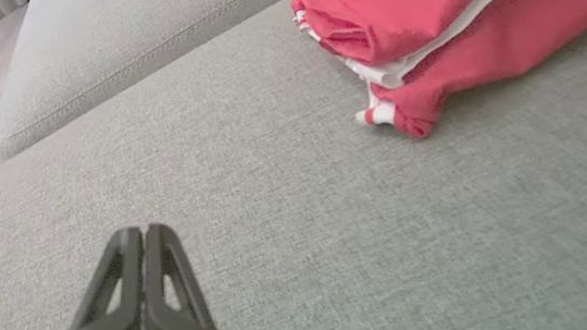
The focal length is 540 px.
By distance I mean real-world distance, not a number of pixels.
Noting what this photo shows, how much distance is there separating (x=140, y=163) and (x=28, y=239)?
3.01 inches

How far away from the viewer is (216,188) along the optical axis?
0.815 ft

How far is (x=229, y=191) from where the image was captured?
0.244m

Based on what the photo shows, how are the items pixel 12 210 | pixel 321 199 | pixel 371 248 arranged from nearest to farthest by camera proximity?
pixel 371 248, pixel 321 199, pixel 12 210

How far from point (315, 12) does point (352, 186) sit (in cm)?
10.7

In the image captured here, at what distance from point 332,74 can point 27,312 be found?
0.192m

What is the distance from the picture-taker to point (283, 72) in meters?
0.313

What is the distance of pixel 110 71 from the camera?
587mm

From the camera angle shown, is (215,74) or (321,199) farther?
(215,74)

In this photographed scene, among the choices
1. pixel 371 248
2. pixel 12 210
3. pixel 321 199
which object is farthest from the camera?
pixel 12 210

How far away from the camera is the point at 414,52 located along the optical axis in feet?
0.773

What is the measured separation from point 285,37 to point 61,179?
169 mm

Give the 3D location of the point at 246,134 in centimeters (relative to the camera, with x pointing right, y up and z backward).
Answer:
(-2.4, 1.5, -27.5)

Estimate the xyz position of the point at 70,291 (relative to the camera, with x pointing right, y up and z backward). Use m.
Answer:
(-0.100, -0.058, -0.227)

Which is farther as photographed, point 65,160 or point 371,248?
point 65,160

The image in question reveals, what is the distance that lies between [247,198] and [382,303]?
79mm

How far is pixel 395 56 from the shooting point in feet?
0.763

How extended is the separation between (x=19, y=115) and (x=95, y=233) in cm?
42.0

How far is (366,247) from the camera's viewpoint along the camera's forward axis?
0.198 metres

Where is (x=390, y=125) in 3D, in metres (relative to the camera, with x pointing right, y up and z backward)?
(0.038, 0.016, -0.243)

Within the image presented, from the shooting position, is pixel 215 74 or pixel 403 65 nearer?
pixel 403 65

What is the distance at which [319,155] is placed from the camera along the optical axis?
243 millimetres

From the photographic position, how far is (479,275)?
0.179 m
